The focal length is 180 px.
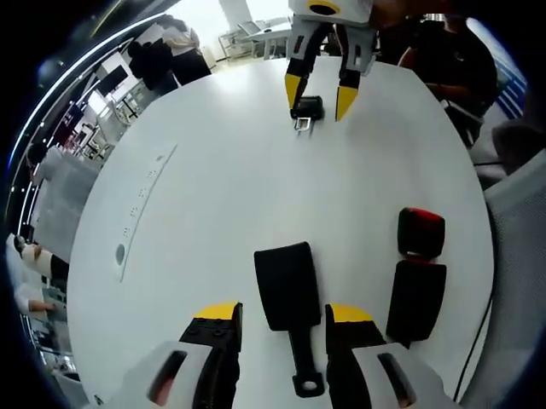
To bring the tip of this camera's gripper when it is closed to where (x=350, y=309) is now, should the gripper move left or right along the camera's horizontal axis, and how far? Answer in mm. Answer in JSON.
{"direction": "right", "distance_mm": 36}

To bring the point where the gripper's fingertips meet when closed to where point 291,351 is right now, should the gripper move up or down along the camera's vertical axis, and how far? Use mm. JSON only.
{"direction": "down", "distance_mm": 75}

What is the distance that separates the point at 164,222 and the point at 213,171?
0.365 ft

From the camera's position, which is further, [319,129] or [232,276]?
[319,129]

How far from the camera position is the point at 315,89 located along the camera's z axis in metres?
0.297

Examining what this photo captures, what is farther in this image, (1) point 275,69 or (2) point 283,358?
(1) point 275,69

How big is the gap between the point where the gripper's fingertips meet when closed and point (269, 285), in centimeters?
3.3

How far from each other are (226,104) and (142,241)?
32.8cm

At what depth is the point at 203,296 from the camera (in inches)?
7.16

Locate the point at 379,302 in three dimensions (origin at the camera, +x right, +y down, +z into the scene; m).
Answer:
(0.096, 0.083, 0.145)

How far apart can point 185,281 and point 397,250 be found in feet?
0.813

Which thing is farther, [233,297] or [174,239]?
[174,239]

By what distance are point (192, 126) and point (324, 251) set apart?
14.57 inches

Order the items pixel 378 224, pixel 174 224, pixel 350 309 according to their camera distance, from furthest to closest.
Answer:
1. pixel 174 224
2. pixel 378 224
3. pixel 350 309

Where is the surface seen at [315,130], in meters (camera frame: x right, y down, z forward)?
(0.050, -0.129, 0.244)

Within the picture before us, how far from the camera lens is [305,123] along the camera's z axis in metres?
0.252

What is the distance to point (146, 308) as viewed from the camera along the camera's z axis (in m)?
0.188

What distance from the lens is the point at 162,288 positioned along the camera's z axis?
0.642ft

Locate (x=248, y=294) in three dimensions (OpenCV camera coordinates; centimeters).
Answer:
(-3.4, 8.0, 17.5)

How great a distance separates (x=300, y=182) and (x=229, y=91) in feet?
1.157

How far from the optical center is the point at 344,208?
19.0cm

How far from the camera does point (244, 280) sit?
7.14 inches

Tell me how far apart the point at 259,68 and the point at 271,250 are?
545 millimetres

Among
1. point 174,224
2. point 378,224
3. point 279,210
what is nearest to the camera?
point 378,224

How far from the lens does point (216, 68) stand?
226.6 cm

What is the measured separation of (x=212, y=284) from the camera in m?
0.186

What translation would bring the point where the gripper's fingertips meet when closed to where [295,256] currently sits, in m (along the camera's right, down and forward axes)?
(0.008, -0.026, 0.035)
